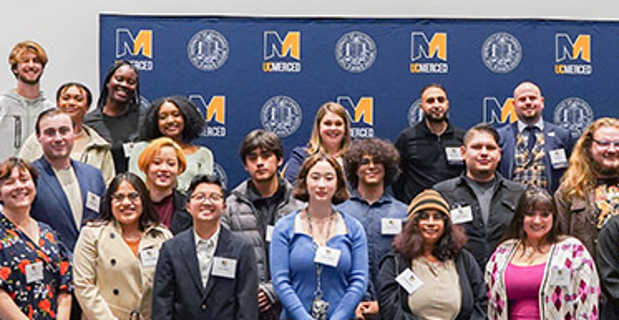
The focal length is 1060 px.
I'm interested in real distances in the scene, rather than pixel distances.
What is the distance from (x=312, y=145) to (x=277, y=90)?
186cm

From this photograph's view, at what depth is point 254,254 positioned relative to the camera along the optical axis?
14.0ft

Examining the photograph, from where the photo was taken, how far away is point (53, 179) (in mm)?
4834

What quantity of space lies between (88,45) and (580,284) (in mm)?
4030

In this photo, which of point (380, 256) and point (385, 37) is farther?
point (385, 37)

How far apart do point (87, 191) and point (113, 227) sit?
1.95 feet

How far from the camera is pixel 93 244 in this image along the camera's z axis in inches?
170

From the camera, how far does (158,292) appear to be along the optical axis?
416cm

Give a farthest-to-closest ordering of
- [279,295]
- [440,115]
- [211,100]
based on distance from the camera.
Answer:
1. [211,100]
2. [440,115]
3. [279,295]

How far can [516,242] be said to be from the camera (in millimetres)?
4429

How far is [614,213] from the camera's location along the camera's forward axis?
4.70 metres

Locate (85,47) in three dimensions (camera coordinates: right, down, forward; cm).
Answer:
(-147, -74, 712)

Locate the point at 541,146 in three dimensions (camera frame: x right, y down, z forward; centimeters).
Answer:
(123, -7, 554)

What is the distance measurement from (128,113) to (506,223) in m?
2.15

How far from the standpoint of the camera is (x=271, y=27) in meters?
7.05

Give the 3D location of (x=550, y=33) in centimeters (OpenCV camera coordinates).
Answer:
(161, -84, 704)

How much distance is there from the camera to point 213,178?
170 inches

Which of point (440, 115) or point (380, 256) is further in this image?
point (440, 115)

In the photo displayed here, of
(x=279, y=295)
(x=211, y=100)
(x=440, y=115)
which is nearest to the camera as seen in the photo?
(x=279, y=295)

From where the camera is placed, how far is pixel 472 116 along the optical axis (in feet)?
22.9

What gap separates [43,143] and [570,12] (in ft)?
12.7

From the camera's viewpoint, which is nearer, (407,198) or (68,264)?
(68,264)

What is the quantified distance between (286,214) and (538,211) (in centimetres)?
112
